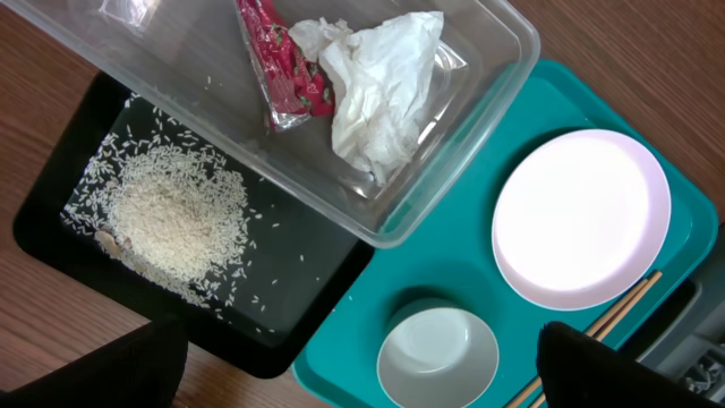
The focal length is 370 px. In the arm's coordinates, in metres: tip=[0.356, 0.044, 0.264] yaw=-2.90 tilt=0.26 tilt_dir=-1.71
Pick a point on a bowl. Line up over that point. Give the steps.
Bowl: pixel (438, 350)
Going straight down, the gripper lands at: (335, 181)
Gap right in the picture ≈ 0.112 m
Gap up in the picture ≈ -0.189 m
Picture right, in the arm's axes = (cos(yaw), sin(yaw)) = (cos(-2.90), sin(-2.90)) = (-0.971, -0.239)
Picture up, in the arm's axes = (-sin(yaw), cos(yaw)) = (0.239, -0.971)
Move = gap right × picture right + gap up × picture up = 0.112 × (-0.971, -0.239) + (-0.189) × (0.239, -0.971) = (-0.154, 0.157) m
Target = tip + move = (0.356, 0.044) + (-0.154, 0.157) = (0.202, 0.201) m
Distance to move = √((-0.154)² + 0.157²) = 0.220 m
Lined up already (within 0.02 m)? 0.220 ≥ 0.02, so no
